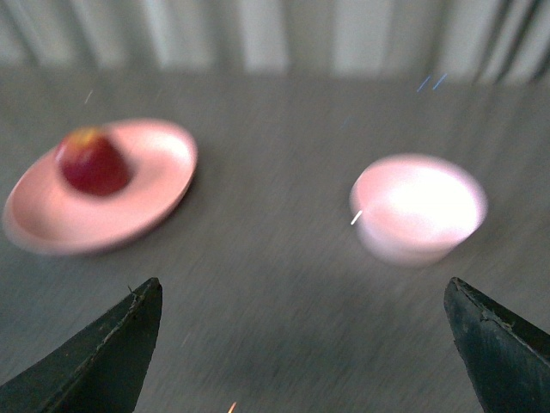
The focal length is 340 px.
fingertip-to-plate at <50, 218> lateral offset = left 270 mm
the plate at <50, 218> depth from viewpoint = 394 mm
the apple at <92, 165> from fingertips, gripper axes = left 215 mm; down 79 mm; forward 281 mm
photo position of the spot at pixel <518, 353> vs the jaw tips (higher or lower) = lower
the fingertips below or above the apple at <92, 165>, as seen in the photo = below
